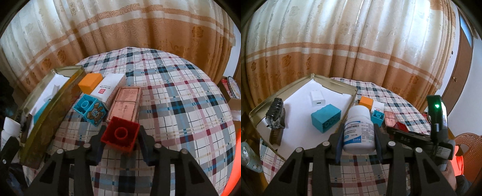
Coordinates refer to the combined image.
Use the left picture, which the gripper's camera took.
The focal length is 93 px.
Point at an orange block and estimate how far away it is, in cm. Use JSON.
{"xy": [90, 84], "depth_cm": 16.5}
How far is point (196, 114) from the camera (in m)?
0.11
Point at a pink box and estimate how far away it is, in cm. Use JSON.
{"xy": [126, 102], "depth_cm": 14.2}
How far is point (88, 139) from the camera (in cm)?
13.6
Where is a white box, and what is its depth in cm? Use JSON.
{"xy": [110, 87], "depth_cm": 15.9}
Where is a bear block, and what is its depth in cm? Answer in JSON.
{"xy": [90, 110], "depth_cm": 12.2}
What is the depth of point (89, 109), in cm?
12.0
